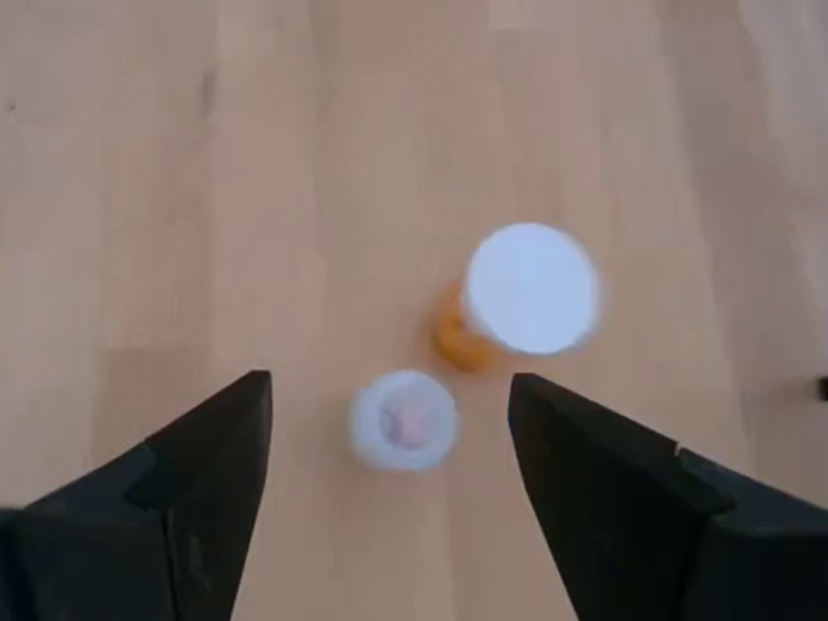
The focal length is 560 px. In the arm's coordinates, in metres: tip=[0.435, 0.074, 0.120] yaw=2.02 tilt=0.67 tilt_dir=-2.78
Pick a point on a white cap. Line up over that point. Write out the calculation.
White cap: at (532, 295)
Where the gripper would land: (356, 432)
Gap right in the image ≈ 0.058 m
Gap up in the image ≈ 0.043 m
Image right, in the arm's axes = (cos(yaw), sin(yaw)) = (cos(2.02), sin(2.02)) = (-0.434, 0.901)
Image up, in the arm's axes = (-sin(yaw), cos(yaw)) = (-0.901, -0.434)
Move = gap right × image right + gap up × image up = 0.058 × (-0.434, 0.901) + 0.043 × (-0.901, -0.434) = (-0.064, 0.034) m
New position = tip + move = (0.435, 0.074) + (-0.064, 0.034) = (0.371, 0.108) m
Length of the move = √((-0.064)² + 0.034²) = 0.072 m
Lined up already (within 0.02 m)? 0.072 ≥ 0.02, so no
